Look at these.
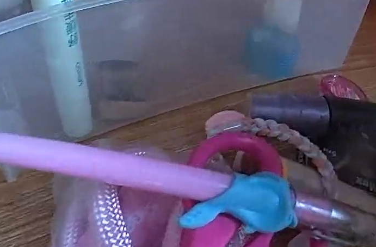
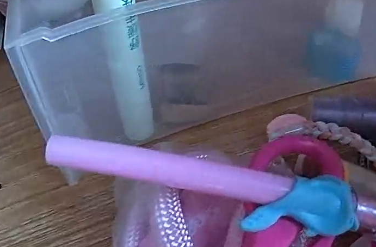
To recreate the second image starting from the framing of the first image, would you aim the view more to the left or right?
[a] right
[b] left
b
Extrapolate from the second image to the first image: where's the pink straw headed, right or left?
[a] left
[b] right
a
